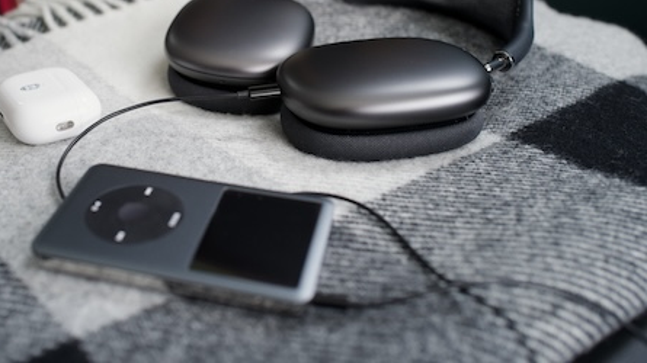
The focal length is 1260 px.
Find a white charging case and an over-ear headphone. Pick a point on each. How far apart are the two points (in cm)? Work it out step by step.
White charging case: pixel (45, 105), depth ≈ 58.9 cm
Over-ear headphone: pixel (358, 71), depth ≈ 56.9 cm
Offset in the image plane ≈ 14.5 cm
Depth offset = 58.9 - 56.9 = 2.0 cm
Total distance = √(offset in the image plane² + depth offset²) = √(14.5² + 2.0²) = 14.6 cm
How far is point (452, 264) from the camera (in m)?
0.515
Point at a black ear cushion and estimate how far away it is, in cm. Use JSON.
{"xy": [378, 138], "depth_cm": 56.5}
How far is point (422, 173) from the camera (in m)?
0.565
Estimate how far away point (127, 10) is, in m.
0.715
